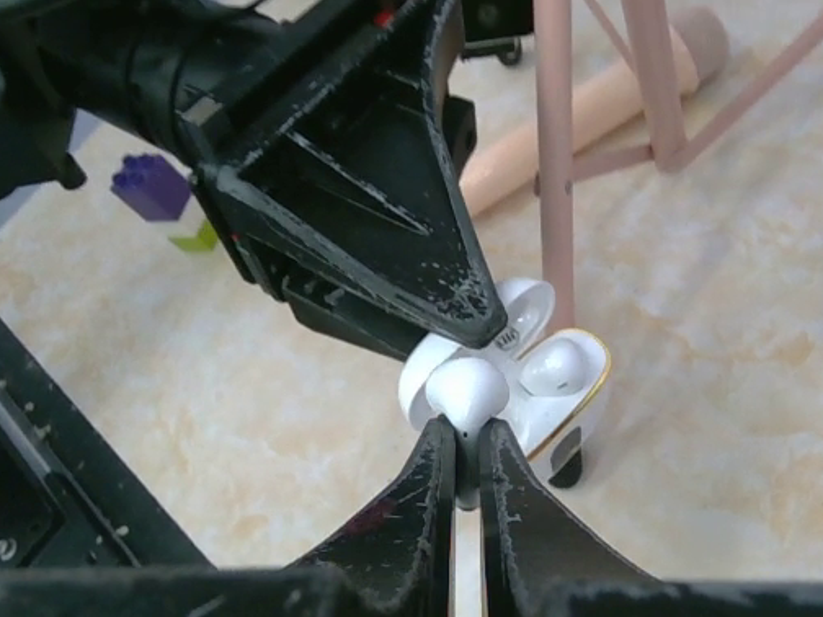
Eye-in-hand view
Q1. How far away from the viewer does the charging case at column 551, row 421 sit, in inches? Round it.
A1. It's 7 in away.

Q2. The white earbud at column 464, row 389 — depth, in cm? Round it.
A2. Close to 14 cm.

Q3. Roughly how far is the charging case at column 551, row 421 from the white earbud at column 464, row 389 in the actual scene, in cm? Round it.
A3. approx 5 cm

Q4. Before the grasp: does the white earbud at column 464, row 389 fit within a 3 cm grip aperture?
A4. yes

